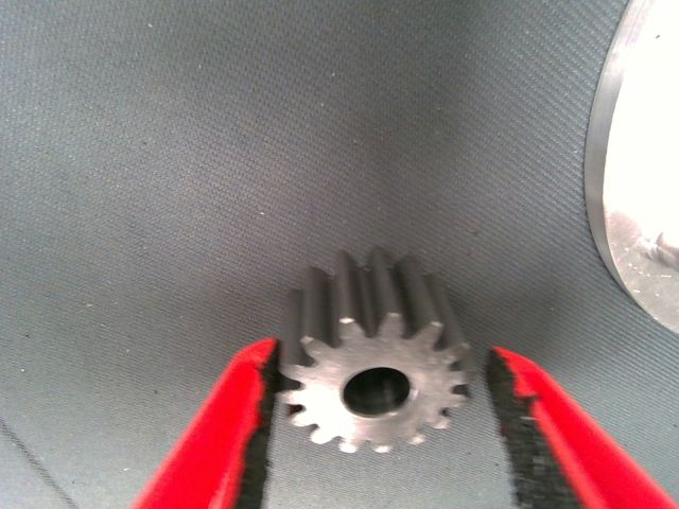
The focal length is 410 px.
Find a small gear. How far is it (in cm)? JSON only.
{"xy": [376, 349], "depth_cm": 7.9}
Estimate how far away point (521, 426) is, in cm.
7.7
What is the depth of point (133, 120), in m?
0.077
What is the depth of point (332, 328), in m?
0.083
